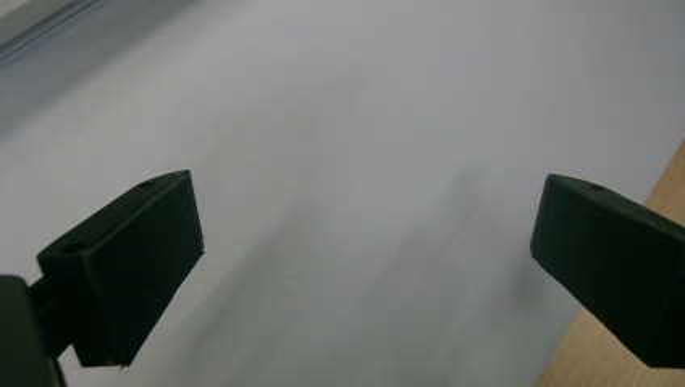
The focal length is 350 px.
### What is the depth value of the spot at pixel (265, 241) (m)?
0.126 m

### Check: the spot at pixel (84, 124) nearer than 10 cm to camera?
nope

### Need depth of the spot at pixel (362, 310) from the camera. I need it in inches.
4.5 in

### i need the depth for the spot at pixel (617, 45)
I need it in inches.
6.2 in

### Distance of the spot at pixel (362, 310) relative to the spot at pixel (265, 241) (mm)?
42 mm

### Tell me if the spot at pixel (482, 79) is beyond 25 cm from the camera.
nope

